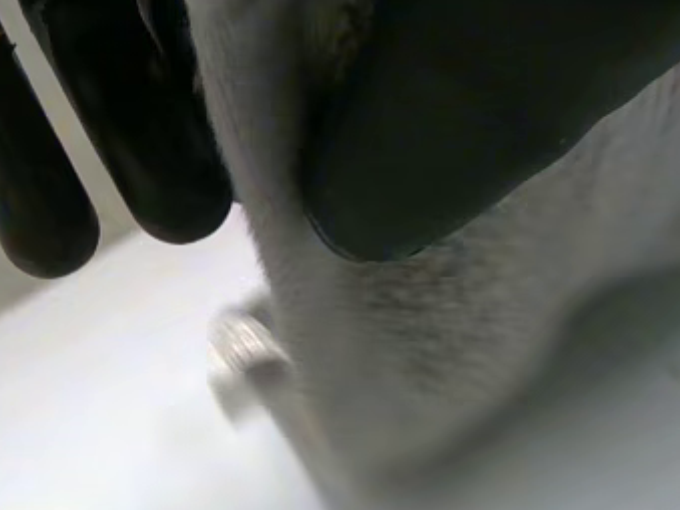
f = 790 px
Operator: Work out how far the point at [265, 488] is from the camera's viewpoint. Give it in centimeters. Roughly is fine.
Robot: 32 centimeters.
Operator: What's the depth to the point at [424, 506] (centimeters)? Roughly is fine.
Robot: 27 centimeters.
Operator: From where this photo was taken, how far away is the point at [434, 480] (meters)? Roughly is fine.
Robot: 0.28 meters.
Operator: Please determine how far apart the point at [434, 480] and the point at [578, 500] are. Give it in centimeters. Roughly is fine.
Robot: 5 centimeters.
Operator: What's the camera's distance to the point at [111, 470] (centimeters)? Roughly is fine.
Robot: 39 centimeters.
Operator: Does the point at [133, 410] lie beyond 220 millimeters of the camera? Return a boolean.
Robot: True
